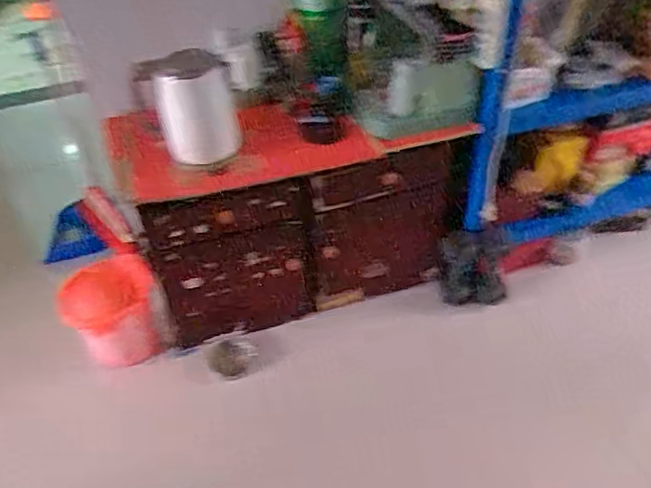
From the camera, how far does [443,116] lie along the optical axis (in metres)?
1.38

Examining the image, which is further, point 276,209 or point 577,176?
point 577,176

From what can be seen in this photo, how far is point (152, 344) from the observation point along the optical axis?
5.046 feet

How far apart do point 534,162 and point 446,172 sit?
11.18 inches

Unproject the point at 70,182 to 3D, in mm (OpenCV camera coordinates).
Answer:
(-825, -201, 1872)

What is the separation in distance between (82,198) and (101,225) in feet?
0.35

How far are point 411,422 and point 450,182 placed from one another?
29.42 inches

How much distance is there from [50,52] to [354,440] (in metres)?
1.58

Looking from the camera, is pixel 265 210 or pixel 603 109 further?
pixel 603 109

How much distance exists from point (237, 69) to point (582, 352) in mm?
1337

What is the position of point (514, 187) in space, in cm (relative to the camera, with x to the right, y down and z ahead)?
(53.3, -16.0, 163.2)

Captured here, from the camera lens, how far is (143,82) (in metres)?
1.18

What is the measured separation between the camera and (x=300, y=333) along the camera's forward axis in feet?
5.41

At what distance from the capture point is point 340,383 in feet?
5.68

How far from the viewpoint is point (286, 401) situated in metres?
1.70

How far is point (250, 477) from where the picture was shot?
1.62m

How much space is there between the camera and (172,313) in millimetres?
1515

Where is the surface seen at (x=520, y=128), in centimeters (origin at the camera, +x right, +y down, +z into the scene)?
(51.3, -30.4, 152.3)

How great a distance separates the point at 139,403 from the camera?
155.2 centimetres

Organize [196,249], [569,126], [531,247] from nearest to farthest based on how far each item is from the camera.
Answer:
[196,249], [569,126], [531,247]

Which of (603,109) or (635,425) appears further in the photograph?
(635,425)

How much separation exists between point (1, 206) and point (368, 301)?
1.28 m

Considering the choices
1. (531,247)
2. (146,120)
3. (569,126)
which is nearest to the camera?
(146,120)
